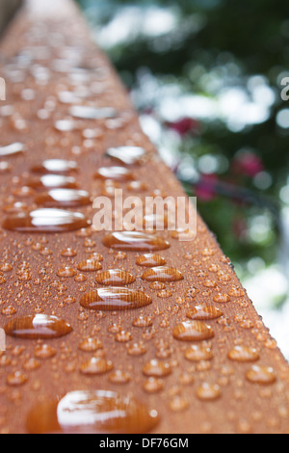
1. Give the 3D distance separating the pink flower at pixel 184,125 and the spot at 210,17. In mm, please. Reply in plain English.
Somewhere around 173 mm.
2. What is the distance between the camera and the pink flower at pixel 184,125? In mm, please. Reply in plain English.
Roughly 977 mm.
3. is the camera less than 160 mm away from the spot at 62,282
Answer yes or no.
no
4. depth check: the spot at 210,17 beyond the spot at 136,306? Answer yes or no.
yes
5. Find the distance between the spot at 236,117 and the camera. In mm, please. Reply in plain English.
About 1096 mm from the camera.
